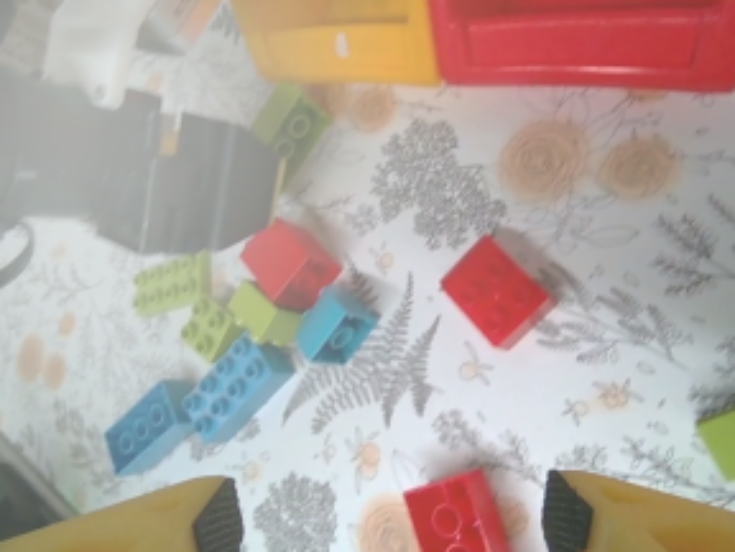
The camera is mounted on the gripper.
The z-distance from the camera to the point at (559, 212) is 238 mm.
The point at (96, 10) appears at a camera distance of 219 mm.
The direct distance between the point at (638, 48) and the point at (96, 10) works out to 214 mm.
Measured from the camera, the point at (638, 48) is 199 mm away.
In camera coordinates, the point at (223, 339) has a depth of 309 mm.
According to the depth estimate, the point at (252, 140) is 249 mm from the camera.
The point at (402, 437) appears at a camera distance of 257 mm.
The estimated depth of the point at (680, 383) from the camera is 200 mm.
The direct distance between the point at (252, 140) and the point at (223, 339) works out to 120 mm.
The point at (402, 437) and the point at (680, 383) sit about 125 mm from each other.
